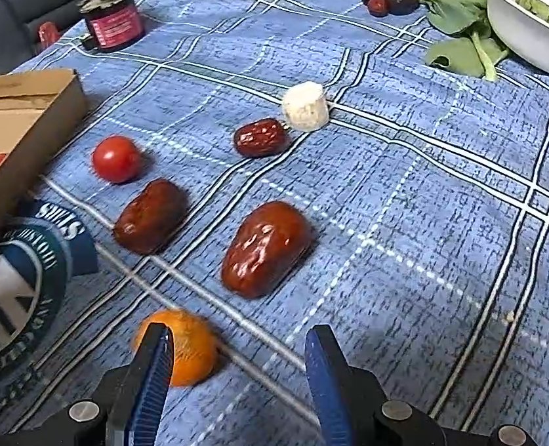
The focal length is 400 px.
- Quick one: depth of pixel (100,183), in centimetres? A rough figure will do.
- Roughly 25 cm from the viewpoint.
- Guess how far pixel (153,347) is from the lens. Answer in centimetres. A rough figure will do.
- The depth is 10 cm.
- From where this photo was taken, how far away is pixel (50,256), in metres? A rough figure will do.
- The camera is 0.21 m from pixel (50,256).
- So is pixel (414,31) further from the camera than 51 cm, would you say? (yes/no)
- no
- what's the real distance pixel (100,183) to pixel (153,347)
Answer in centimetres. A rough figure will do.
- I'd say 18 cm.
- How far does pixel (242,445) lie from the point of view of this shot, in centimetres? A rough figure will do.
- The camera is 14 cm from pixel (242,445).
